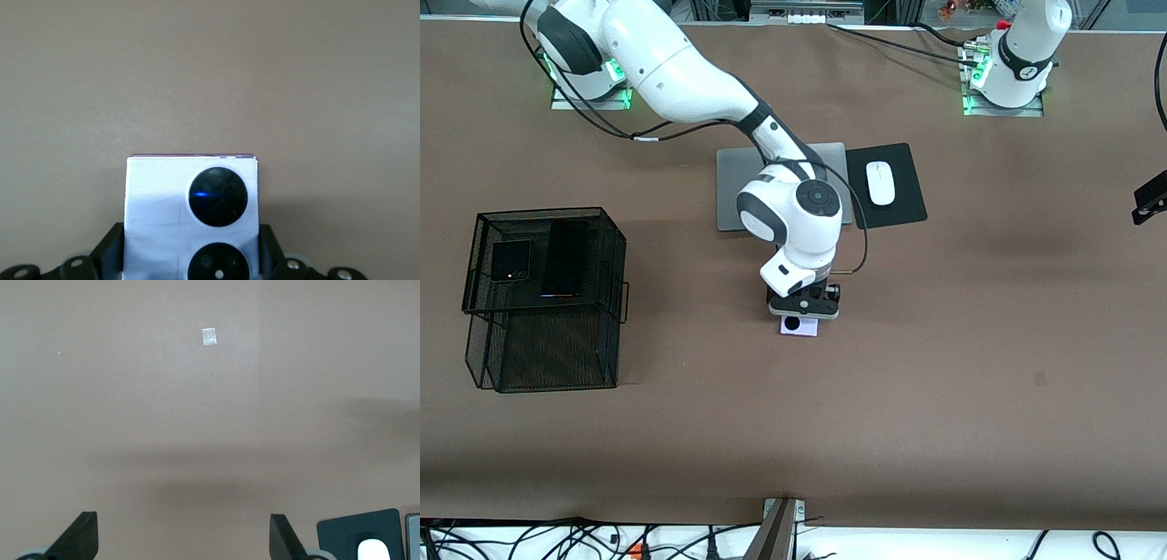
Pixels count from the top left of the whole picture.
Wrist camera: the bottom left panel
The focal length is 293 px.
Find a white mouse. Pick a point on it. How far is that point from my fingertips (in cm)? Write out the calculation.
Where the fingertips would meet: pixel (184, 520), depth ≈ 16.4 cm
White mouse: pixel (373, 557), depth ≈ 55.5 cm
Forward = object depth - fingertip depth = 55.5 - 16.4 = 39.1 cm
Right of the fingertips ≈ 33.8 cm
Down from the fingertips ≈ 22.1 cm
Straight-line distance = √(forward² + right² + down²) = √(39.1² + 33.8² + 22.1²) = 56.2 cm
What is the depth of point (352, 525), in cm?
56.3
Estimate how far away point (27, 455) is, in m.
0.556
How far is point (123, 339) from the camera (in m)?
0.539
